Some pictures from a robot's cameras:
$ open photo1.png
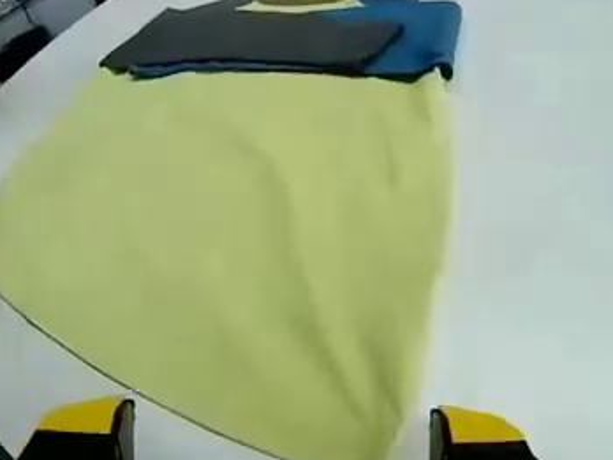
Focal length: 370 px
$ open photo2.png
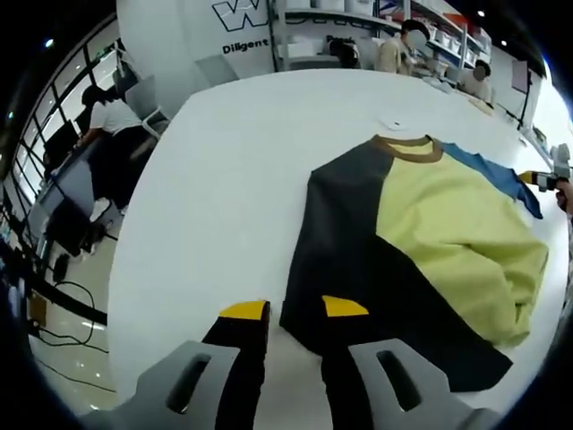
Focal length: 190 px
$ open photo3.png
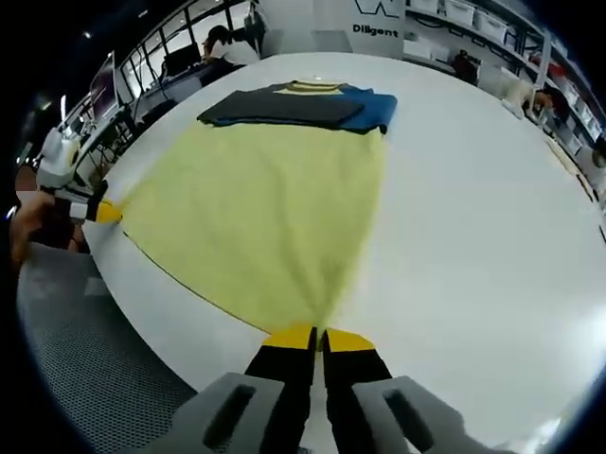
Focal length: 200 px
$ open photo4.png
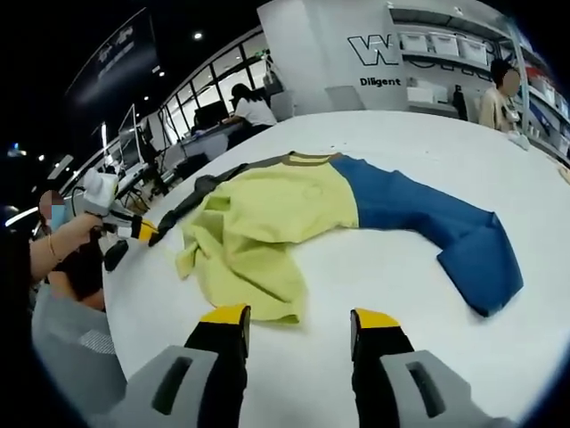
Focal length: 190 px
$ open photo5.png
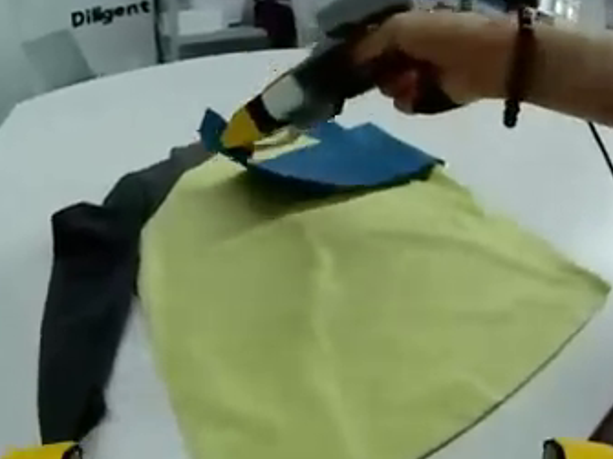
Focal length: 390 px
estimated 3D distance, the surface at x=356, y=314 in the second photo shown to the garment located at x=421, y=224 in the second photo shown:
0.122 m
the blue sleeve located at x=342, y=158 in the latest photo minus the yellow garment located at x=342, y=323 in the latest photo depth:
0.198 m
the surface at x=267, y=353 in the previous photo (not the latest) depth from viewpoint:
0.122 m
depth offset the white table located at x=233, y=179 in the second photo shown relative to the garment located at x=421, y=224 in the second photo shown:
0.067 m
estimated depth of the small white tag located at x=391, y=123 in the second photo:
0.289 m
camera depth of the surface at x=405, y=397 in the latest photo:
0.204 m
